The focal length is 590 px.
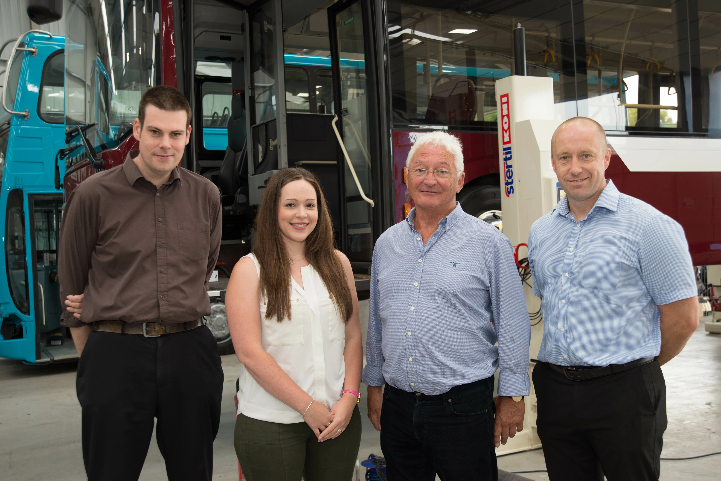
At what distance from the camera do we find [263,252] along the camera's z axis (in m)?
1.96

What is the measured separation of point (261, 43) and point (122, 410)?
319 cm

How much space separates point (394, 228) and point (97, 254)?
107 cm

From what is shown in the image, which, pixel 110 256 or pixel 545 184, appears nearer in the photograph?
pixel 110 256

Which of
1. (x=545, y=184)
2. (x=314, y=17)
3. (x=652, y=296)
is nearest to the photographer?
(x=652, y=296)

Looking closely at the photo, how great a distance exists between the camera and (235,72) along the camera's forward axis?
5820 mm

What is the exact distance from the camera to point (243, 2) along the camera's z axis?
454 cm

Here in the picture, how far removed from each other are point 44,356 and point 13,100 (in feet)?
9.46

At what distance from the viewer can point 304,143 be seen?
471 centimetres

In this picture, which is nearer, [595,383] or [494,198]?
[595,383]

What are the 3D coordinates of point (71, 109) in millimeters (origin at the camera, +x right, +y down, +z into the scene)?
(-2277, -1038, 4691)

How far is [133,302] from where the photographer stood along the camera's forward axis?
2.09 metres

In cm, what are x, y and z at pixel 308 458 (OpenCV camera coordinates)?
(-17, 71, 194)

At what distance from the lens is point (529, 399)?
3.61m

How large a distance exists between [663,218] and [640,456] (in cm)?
74

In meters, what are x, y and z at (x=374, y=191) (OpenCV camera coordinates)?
(0.09, -0.31, 3.79)

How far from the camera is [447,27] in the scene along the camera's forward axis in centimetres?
434

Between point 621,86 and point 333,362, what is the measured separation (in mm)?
3894

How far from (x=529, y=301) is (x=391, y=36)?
6.36ft

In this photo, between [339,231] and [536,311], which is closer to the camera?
[536,311]

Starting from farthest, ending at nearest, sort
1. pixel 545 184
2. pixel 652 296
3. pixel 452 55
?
pixel 452 55
pixel 545 184
pixel 652 296

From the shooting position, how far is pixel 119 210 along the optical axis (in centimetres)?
215

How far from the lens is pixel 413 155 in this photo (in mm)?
2045
